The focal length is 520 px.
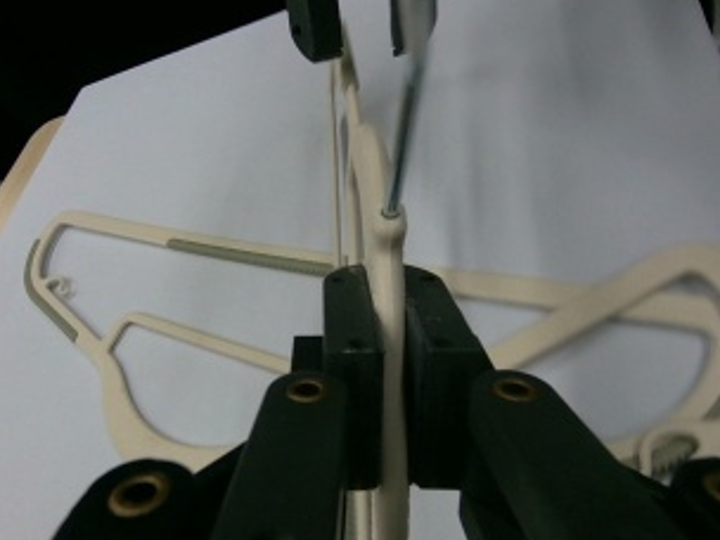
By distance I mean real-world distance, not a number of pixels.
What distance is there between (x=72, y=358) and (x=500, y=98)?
0.930ft

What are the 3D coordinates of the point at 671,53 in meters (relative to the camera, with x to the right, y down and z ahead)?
(0.149, -0.104, 0.252)

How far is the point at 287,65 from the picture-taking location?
0.381 m

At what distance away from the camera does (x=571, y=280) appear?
206mm

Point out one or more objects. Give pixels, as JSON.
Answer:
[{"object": "lifted cream hanger", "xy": [370, 190]}]

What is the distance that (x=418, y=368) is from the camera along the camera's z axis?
0.081 metres

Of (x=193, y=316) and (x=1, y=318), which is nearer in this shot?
(x=193, y=316)

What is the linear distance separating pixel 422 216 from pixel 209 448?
145 millimetres

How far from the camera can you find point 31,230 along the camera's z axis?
0.394 meters

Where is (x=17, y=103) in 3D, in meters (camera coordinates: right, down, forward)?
(-0.823, -0.402, 1.191)

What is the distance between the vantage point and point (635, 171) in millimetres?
223

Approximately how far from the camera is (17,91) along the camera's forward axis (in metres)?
1.169

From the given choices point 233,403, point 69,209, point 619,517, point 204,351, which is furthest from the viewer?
point 69,209

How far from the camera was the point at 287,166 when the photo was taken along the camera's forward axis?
0.313 m

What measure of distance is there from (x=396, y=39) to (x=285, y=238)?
0.450ft

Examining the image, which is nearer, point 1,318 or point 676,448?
point 676,448

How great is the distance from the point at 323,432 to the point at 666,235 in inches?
7.40

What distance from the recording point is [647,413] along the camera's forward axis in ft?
0.561
